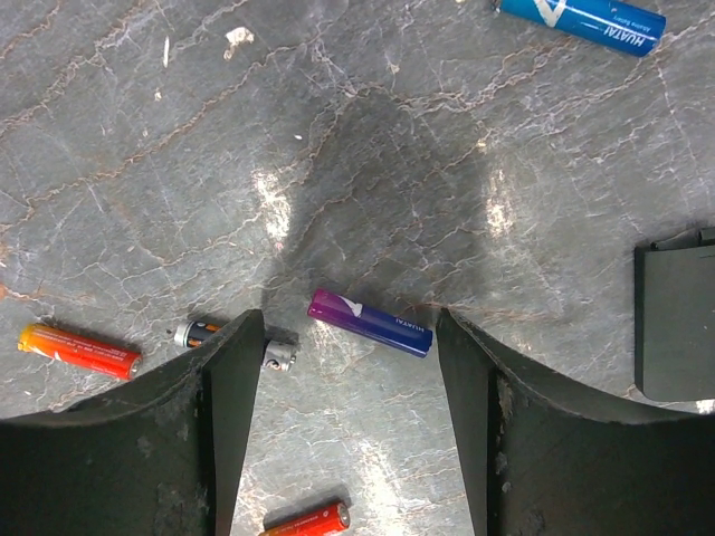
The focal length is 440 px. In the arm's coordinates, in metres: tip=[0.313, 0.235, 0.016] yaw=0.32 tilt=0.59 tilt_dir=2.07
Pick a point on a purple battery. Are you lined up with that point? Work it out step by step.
Purple battery: pixel (329, 307)
Spot straight below the gripper: (348, 322)
Offset right in the image ≈ -0.006 m
Offset up in the image ≈ 0.006 m
Image right, in the arm's axes = (cos(yaw), sin(yaw)) = (cos(0.32), sin(0.32)) = (0.949, 0.315)
Image up, in the arm's axes = (-sin(yaw), cos(yaw)) = (-0.315, 0.949)
Move = offset right · image right + offset up · image up = -0.006 · (0.949, 0.315) + 0.006 · (-0.315, 0.949) = (-0.008, 0.004) m
Goal = tip + move = (0.313, 0.235) + (-0.008, 0.004) = (0.305, 0.239) m
Length of the move = √((-0.008)² + 0.004²) = 0.009 m
Lined up (within 0.02 m)? 0.009 < 0.02, so yes
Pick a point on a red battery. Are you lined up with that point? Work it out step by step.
Red battery: pixel (40, 340)
Spot straight below the gripper: (348, 322)
Offset right in the image ≈ -0.115 m
Offset up in the image ≈ -0.010 m
Image right, in the arm's axes = (cos(yaw), sin(yaw)) = (cos(0.32), sin(0.32)) = (0.949, 0.315)
Image up, in the arm's axes = (-sin(yaw), cos(yaw)) = (-0.315, 0.949)
Move = offset right · image right + offset up · image up = -0.115 · (0.949, 0.315) + (-0.010) · (-0.315, 0.949) = (-0.106, -0.046) m
Goal = tip + move = (0.313, 0.235) + (-0.106, -0.046) = (0.207, 0.189) m
Length of the move = √((-0.106)² + (-0.046)²) = 0.116 m
Lined up (within 0.02 m)? 0.116 ≥ 0.02, so no
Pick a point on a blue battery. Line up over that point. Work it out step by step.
Blue battery: pixel (617, 25)
Spot straight below the gripper: (348, 322)
Offset right in the image ≈ 0.070 m
Offset up in the image ≈ 0.087 m
Image right, in the arm's axes = (cos(yaw), sin(yaw)) = (cos(0.32), sin(0.32)) = (0.949, 0.315)
Image up, in the arm's axes = (-sin(yaw), cos(yaw)) = (-0.315, 0.949)
Move = offset right · image right + offset up · image up = 0.070 · (0.949, 0.315) + 0.087 · (-0.315, 0.949) = (0.039, 0.105) m
Goal = tip + move = (0.313, 0.235) + (0.039, 0.105) = (0.352, 0.340) m
Length of the move = √(0.039² + 0.105²) = 0.112 m
Lined up to begin with (within 0.02 m)? 0.112 ≥ 0.02, so no
